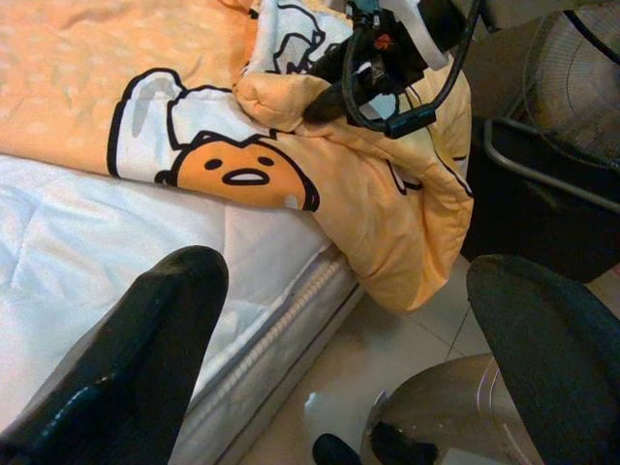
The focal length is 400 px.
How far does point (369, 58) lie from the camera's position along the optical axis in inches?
11.10

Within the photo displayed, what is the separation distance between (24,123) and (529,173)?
0.988m

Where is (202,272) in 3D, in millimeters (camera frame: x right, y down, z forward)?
(-24, 9, 86)

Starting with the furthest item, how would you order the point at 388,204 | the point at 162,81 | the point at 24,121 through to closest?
the point at 388,204 > the point at 162,81 > the point at 24,121

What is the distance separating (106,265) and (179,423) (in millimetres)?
196

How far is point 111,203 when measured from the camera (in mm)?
264

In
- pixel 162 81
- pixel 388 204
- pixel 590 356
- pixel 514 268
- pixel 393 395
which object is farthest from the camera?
pixel 393 395

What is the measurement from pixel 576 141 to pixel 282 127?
910 millimetres

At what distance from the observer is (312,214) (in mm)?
323

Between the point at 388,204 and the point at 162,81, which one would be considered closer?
the point at 162,81

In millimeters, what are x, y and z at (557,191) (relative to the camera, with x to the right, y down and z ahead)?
(599, -104, 953)

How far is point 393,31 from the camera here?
0.266m

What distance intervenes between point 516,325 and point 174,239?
23.6 cm

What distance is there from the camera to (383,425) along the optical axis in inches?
18.27

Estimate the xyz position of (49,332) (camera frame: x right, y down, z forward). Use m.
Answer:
(-0.142, 0.054, 0.210)

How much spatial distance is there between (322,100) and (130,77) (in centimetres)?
16.1

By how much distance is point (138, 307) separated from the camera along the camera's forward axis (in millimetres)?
67

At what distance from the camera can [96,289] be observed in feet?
0.768

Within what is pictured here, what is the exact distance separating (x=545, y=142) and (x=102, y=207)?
3.481ft

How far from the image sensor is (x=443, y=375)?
1.303 feet

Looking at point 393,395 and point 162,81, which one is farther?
point 393,395

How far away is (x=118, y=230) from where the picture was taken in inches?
10.12
